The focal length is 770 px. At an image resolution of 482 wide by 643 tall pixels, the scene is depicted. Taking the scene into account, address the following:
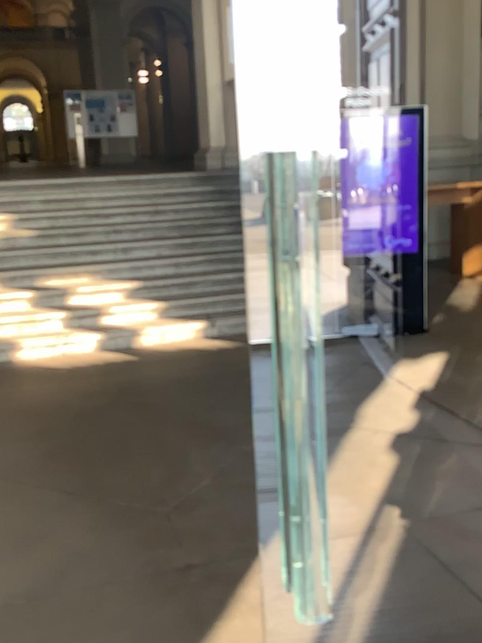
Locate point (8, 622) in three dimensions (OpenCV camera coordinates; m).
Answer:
(-0.78, 1.01, 2.63)

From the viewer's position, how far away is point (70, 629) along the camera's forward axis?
2.57 m

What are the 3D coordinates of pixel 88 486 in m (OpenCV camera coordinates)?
(-0.72, 0.78, 3.67)

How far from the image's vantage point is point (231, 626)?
2.54 metres

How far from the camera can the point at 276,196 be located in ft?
5.93

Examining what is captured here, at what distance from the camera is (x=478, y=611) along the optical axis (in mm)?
2536

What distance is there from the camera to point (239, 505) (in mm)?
3398

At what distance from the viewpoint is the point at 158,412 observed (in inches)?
182

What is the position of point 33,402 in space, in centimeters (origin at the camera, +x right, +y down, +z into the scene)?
(-130, 50, 488)

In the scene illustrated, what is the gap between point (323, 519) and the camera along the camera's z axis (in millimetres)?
3179

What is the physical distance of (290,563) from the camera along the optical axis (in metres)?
2.83

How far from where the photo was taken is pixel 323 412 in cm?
452

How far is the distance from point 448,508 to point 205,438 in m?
1.43
